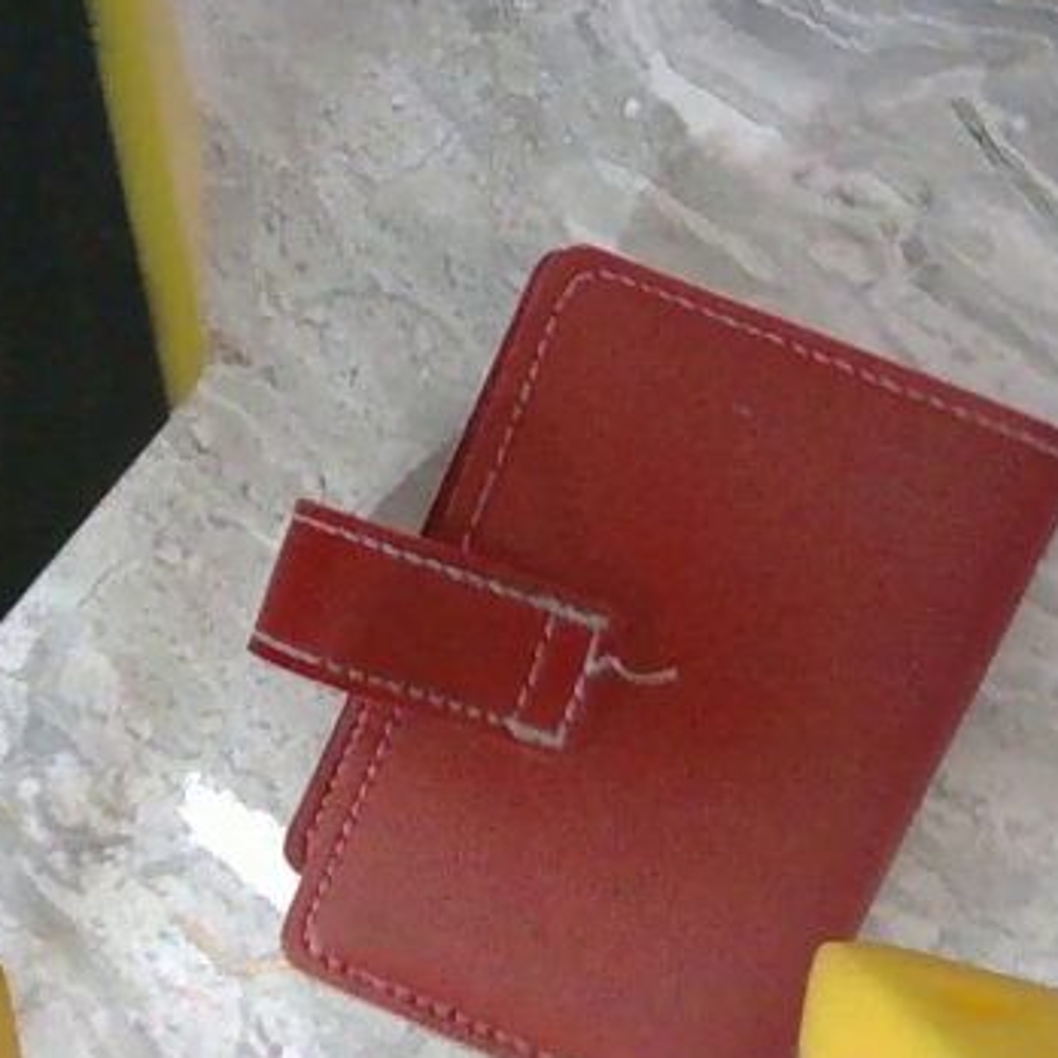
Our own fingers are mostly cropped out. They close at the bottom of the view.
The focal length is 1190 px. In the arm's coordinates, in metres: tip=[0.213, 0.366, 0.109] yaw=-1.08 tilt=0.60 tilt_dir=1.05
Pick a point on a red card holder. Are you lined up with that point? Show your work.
Red card holder: at (667, 667)
Where the gripper would land if lowered vertically: (582, 852)
Offset right in the picture ≈ 0.012 m
Offset up in the picture ≈ 0.024 m
Picture right, in the arm's axes = (cos(yaw), sin(yaw)) = (cos(-1.08), sin(-1.08)) = (0.471, -0.882)
Picture up, in the arm's axes = (-sin(yaw), cos(yaw)) = (0.882, 0.471)
Move = offset right × picture right + offset up × picture up = 0.012 × (0.471, -0.882) + 0.024 × (0.882, 0.471) = (0.027, 0.001) m
New position = tip + move = (0.213, 0.366) + (0.027, 0.001) = (0.240, 0.367) m
Length of the move = √(0.027² + 0.001²) = 0.027 m
Lined up (within 0.02 m)? 0.027 ≥ 0.02, so no
